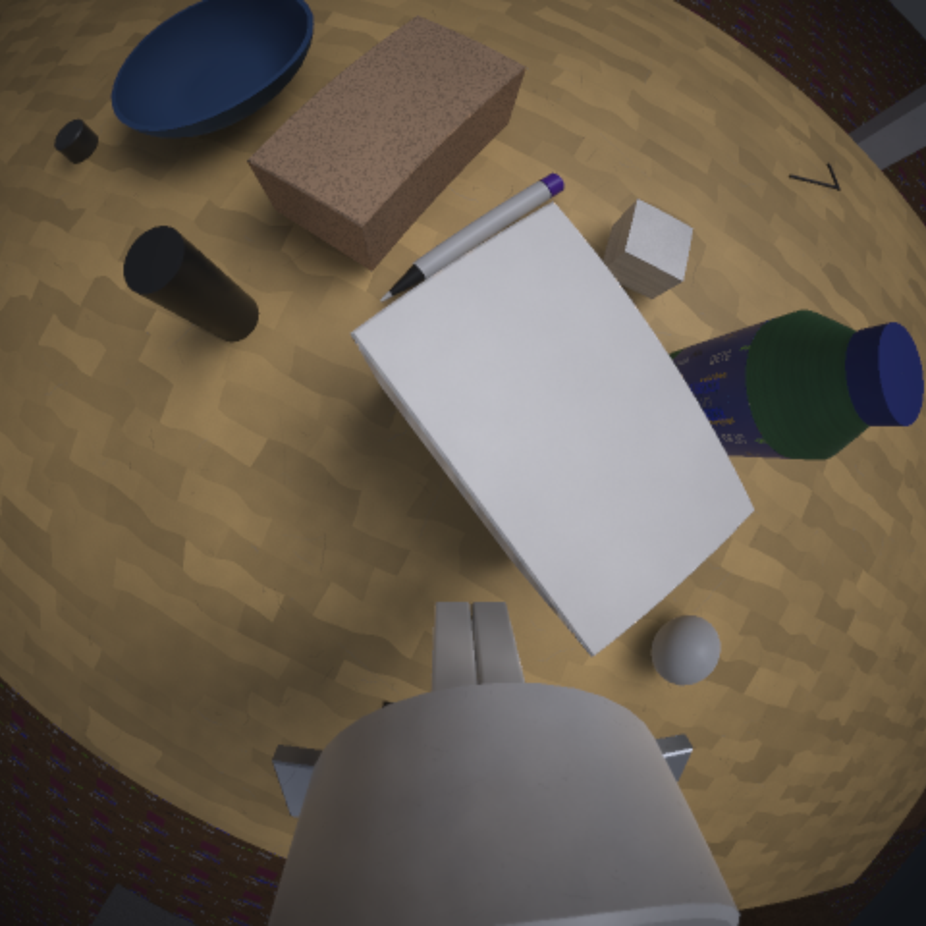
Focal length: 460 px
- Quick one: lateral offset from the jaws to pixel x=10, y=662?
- 29.2 centimetres to the left
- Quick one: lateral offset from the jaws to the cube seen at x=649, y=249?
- 7.8 centimetres to the right
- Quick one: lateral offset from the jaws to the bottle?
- 9.9 centimetres to the right
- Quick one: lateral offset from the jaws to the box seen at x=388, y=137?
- 3.1 centimetres to the left
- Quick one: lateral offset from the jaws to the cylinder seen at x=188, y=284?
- 9.1 centimetres to the left
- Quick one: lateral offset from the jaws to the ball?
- 10.0 centimetres to the right
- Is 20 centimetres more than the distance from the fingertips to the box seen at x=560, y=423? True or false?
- True
